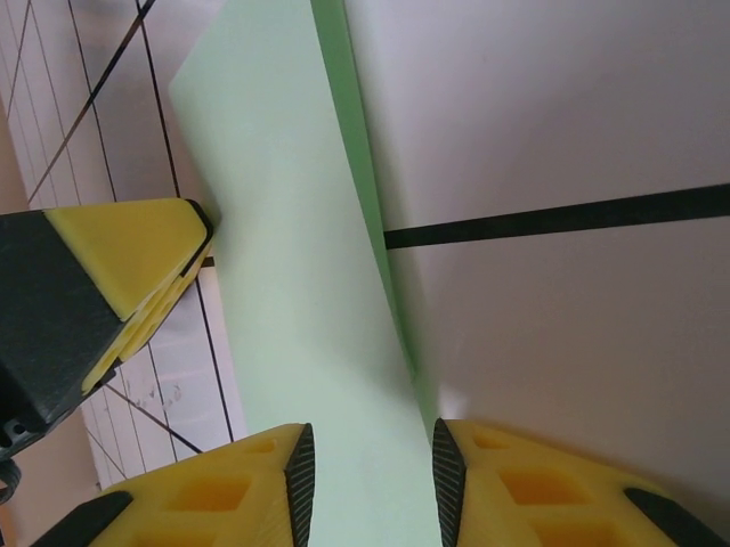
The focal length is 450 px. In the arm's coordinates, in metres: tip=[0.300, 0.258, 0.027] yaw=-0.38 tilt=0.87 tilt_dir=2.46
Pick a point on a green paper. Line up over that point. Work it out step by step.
Green paper: at (321, 359)
Spot straight below the gripper: (425, 417)
Offset right in the picture ≈ -0.039 m
Offset up in the picture ≈ 0.003 m
Picture right, in the arm's axes = (cos(yaw), sin(yaw)) = (cos(-0.38), sin(-0.38)) = (0.929, -0.371)
Picture up, in the arm's axes = (-sin(yaw), cos(yaw)) = (0.371, 0.929)
Move = offset right · picture right + offset up · picture up = -0.039 · (0.929, -0.371) + 0.003 · (0.371, 0.929) = (-0.035, 0.017) m
Goal = tip + move = (0.300, 0.258) + (-0.035, 0.017) = (0.265, 0.275) m
Length of the move = √((-0.035)² + 0.017²) = 0.039 m
Already lined up (within 0.02 m)? 0.039 ≥ 0.02, so no
